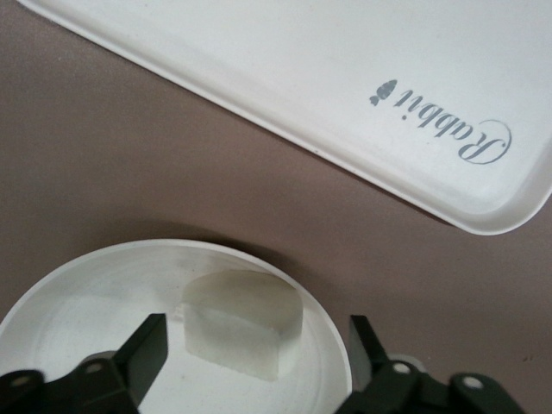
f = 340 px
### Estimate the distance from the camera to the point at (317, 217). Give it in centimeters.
18.8

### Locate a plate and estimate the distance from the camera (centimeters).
(94, 327), 18.5 cm

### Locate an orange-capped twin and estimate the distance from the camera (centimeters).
not in this picture

